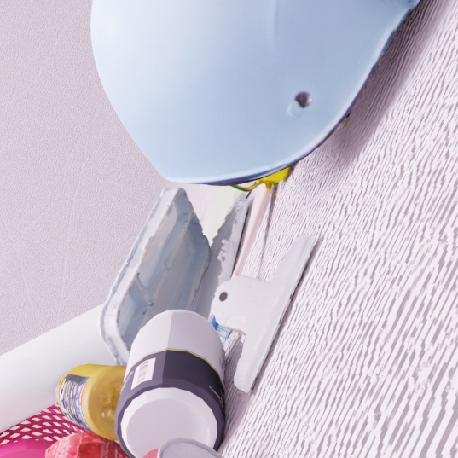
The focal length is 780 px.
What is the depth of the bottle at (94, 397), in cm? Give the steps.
Edges: (108, 365), (108, 440)
Physical size ≈ 6.0 cm
Size in the image = 440 - 365 = 75 px
Distance = focal length · physical size / size in the image = 780 · 6.0 / 75 = 62.4 cm
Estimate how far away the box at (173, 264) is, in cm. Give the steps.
Edges: (216, 186), (124, 364)
Physical size ≈ 18.0 cm
Size in the image = √((216 - 124)² + (364 - 186)²) = 200 px
Distance = focal length · physical size / size in the image = 780 · 18.0 / 200 = 70.2 cm
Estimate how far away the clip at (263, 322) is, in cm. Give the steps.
Edges: (304, 234), (237, 389)
Physical size ≈ 10.2 cm
Size in the image = √((304 - 237)² + (389 - 234)²) = 169 px
Distance = focal length · physical size / size in the image = 780 · 10.2 / 169 = 47.1 cm
